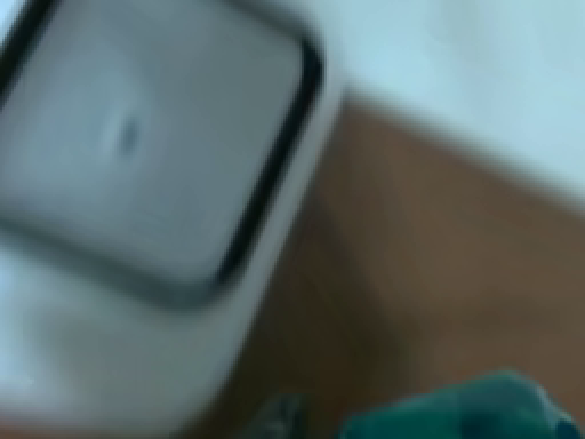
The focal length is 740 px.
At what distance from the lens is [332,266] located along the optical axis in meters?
0.298

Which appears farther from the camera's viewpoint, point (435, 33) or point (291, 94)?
point (435, 33)

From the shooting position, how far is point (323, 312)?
29.0 centimetres

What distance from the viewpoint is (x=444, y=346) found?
0.309 m

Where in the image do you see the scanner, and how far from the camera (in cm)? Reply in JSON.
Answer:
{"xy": [94, 163], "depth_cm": 19.3}

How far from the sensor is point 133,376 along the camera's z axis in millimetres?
190

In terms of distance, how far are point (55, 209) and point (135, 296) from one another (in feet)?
0.090

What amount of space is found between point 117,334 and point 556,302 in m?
0.228

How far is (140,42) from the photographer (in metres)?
0.199

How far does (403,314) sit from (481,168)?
8.9cm

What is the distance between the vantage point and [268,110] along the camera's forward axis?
0.208 metres

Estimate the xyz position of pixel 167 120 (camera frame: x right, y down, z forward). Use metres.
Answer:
(-0.030, -0.026, 0.199)

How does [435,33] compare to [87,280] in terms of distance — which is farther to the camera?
[435,33]

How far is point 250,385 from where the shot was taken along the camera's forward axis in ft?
0.882

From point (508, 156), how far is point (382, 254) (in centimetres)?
8.0

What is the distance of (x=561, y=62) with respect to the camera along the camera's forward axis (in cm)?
26.9

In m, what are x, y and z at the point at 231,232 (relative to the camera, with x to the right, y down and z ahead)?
(-0.014, 0.003, 0.203)

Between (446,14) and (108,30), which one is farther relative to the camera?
(446,14)
